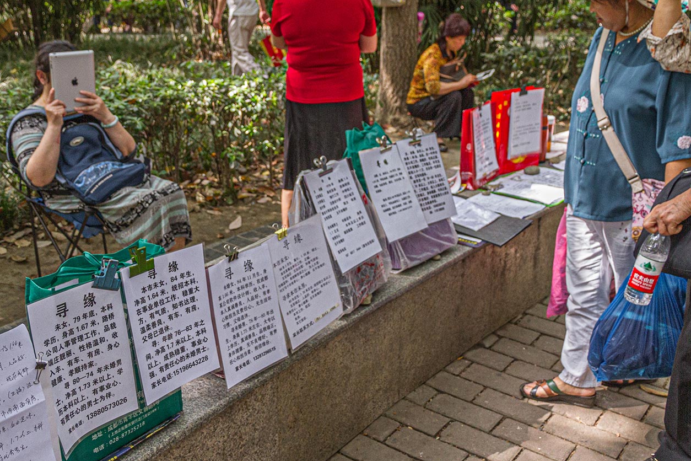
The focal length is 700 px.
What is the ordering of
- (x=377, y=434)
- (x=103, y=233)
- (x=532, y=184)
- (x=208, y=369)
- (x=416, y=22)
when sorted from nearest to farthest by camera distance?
1. (x=208, y=369)
2. (x=377, y=434)
3. (x=103, y=233)
4. (x=532, y=184)
5. (x=416, y=22)

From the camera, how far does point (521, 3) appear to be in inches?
355

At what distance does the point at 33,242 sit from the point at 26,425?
2852 mm

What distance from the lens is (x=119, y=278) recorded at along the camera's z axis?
1.88 m

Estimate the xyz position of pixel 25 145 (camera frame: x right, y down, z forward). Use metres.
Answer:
(-1.50, -0.40, 3.19)

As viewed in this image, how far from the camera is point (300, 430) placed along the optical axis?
262cm

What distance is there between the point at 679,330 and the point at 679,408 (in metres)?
0.36

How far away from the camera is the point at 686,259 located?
232 cm

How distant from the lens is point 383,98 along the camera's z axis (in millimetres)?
7075

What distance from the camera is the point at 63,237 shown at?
175 inches

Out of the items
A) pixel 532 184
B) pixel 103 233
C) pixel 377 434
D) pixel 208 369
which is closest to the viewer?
pixel 208 369

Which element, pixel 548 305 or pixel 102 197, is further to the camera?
pixel 548 305

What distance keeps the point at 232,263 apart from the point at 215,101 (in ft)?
10.0

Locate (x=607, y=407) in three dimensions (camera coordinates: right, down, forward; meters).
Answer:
(1.17, 0.79, 3.23)

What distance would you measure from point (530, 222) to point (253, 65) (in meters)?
4.82

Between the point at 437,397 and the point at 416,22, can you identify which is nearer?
the point at 437,397

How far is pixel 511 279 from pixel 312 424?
166 centimetres

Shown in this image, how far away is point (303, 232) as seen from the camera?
2.51 m

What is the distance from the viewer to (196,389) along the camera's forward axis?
2302 millimetres

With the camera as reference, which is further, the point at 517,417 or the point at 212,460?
the point at 517,417

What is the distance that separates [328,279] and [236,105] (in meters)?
2.78

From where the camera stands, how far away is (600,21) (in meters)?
2.80

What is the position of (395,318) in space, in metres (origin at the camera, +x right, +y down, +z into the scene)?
(0.21, 0.37, 3.01)
